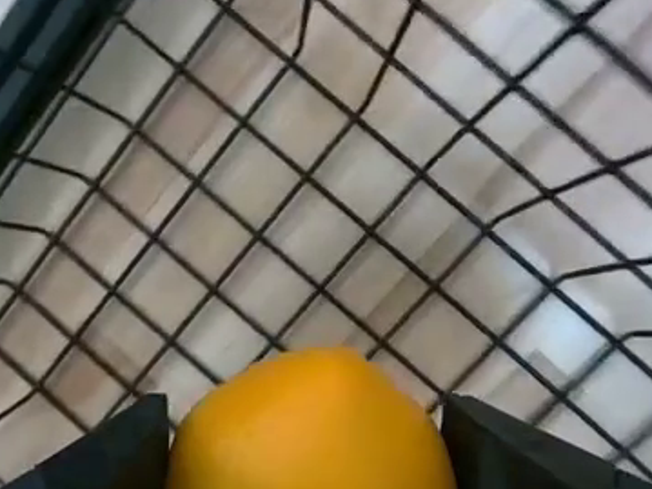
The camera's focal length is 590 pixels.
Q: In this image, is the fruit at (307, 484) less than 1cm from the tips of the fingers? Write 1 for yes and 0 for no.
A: 0
